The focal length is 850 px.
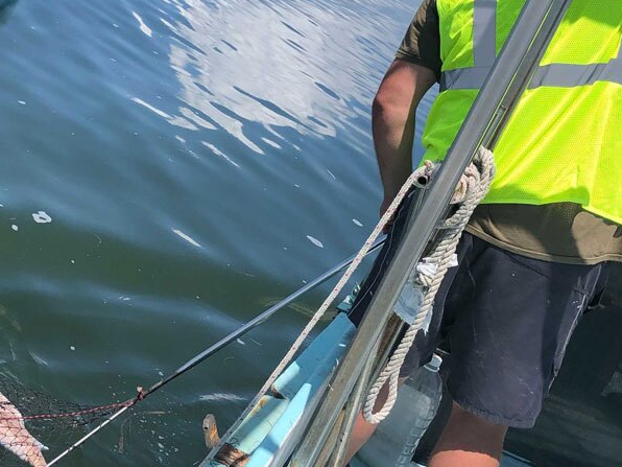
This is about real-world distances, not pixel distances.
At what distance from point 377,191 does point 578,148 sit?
714 centimetres

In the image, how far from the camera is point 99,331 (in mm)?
4844

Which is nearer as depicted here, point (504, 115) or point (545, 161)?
point (504, 115)

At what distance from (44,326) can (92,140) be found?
2.64 meters

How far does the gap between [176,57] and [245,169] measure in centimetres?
285

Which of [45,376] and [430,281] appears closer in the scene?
[430,281]

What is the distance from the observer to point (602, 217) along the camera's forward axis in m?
2.44

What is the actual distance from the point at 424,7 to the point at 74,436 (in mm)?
2458

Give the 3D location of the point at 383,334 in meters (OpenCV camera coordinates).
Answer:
(0.18, 0.25, 2.17)

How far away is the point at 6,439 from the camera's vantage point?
137 inches

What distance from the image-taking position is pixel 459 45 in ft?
8.03

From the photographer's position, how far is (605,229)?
8.10ft

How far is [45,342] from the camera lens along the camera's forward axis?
4529 mm

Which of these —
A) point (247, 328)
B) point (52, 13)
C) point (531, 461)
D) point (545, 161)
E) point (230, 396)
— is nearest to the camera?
point (545, 161)

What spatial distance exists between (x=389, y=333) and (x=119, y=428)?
231 cm

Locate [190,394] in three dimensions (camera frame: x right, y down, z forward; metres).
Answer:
(-0.66, 0.88, 4.68)

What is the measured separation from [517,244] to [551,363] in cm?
37

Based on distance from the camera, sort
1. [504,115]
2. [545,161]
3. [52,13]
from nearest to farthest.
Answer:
1. [504,115]
2. [545,161]
3. [52,13]

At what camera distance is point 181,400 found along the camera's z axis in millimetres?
4585

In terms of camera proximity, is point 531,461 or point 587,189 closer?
point 587,189

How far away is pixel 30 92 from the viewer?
7.19 metres

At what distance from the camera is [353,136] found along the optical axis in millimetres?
10676

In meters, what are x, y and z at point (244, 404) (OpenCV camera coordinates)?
(-0.38, 0.96, 4.86)
